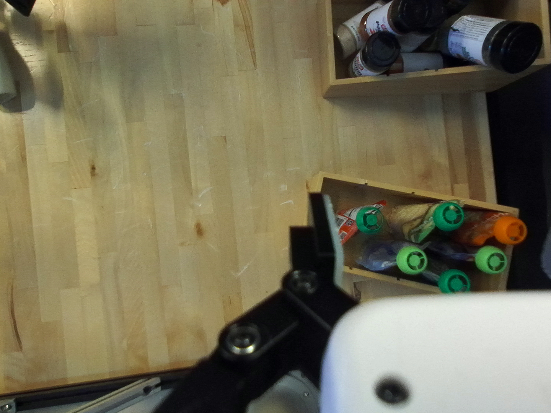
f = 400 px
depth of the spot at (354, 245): 60.9 centimeters
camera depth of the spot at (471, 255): 50.7 centimeters
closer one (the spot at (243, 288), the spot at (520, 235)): The spot at (520, 235)
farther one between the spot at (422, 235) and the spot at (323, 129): The spot at (323, 129)
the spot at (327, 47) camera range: 54.4 centimeters
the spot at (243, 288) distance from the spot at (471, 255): 31.3 centimeters
